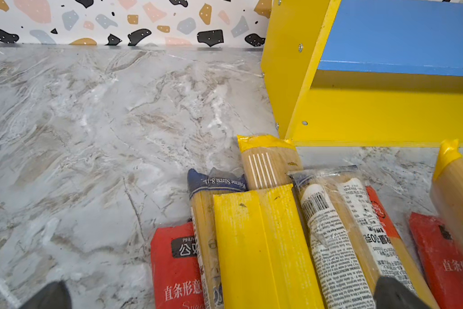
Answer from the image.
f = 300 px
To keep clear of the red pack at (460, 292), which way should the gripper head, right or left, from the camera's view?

left

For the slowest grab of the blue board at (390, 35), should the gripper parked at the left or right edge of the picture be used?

left

